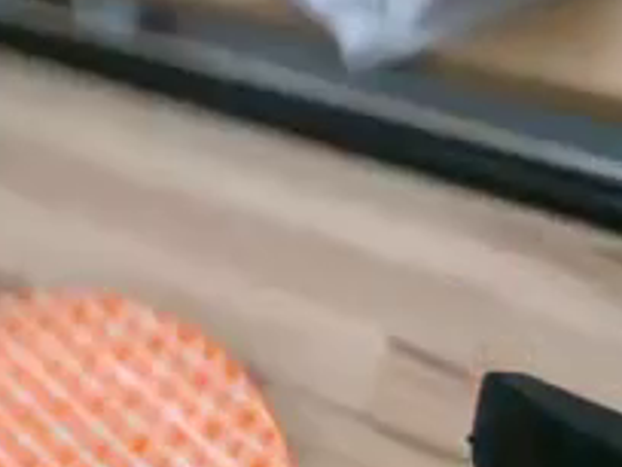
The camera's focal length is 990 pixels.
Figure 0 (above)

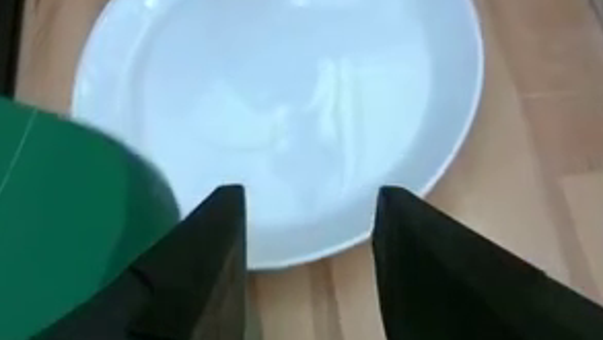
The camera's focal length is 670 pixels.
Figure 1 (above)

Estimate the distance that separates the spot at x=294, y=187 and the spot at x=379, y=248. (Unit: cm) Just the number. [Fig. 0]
5.9

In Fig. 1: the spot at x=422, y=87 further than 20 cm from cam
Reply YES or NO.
YES

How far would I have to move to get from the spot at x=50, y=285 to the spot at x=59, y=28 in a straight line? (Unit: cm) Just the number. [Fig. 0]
18.6

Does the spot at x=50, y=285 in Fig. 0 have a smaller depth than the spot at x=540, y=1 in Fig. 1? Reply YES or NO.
NO

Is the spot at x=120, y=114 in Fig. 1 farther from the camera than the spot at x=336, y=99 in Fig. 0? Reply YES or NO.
NO

